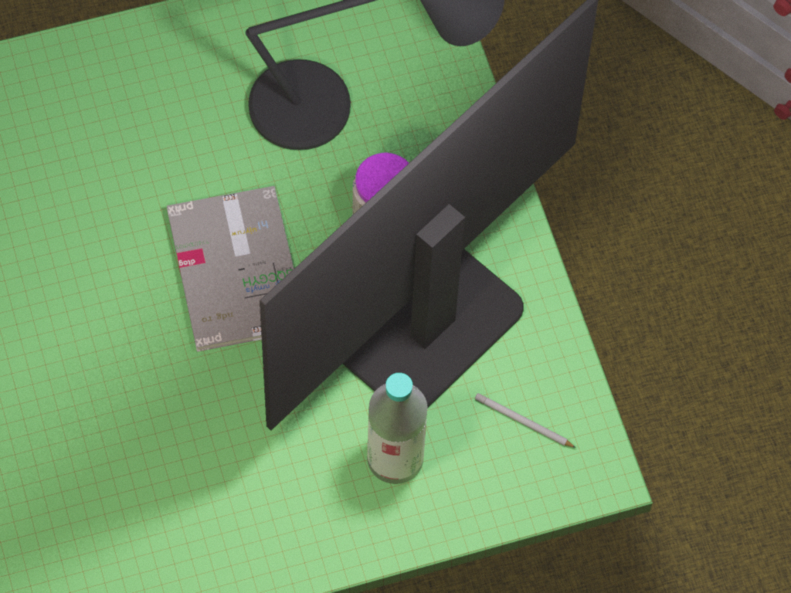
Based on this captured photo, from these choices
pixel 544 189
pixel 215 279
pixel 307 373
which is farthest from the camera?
pixel 544 189

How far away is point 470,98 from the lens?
3.506m

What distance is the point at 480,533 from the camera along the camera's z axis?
323.4 centimetres

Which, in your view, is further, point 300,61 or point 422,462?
point 300,61

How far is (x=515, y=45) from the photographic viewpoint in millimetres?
4359

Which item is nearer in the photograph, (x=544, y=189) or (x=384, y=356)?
(x=384, y=356)

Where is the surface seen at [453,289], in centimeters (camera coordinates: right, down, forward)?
(7.0, -0.9, 325.9)

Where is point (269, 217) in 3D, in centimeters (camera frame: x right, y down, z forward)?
(-15.8, -10.0, 340.6)

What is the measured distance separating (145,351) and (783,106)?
1.336 m

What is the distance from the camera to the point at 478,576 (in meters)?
3.949

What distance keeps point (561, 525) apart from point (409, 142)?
558mm

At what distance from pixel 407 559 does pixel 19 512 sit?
1.535ft

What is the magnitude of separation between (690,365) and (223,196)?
98.7 centimetres

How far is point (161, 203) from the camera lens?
11.242ft

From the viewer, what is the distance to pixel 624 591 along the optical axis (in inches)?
155.23

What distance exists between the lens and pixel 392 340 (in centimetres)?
333.6

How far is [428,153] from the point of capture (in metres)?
2.955

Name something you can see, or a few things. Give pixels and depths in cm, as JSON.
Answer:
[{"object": "bottle", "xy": [396, 430], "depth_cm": 312.5}, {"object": "book", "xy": [229, 262], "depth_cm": 337.6}]
